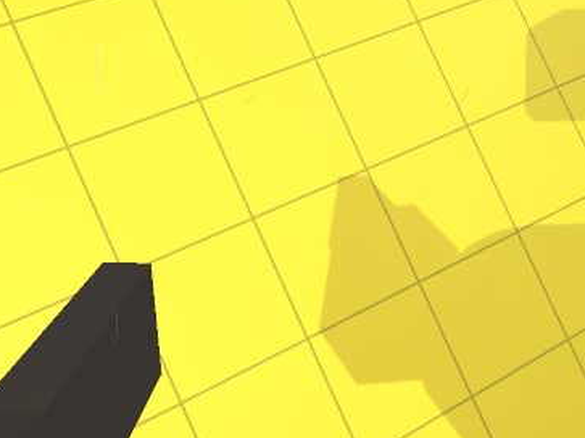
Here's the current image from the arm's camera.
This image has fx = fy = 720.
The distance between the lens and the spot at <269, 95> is 216 millimetres.
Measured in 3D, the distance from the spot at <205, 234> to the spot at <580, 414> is 129 millimetres.
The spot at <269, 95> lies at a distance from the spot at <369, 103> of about 31 millimetres.
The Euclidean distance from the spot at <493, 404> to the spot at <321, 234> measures 74 millimetres.
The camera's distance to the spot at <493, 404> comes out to 215 millimetres.
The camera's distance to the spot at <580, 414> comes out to 220 millimetres.
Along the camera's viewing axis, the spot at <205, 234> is 207 millimetres out.
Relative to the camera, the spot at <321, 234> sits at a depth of 213 millimetres.
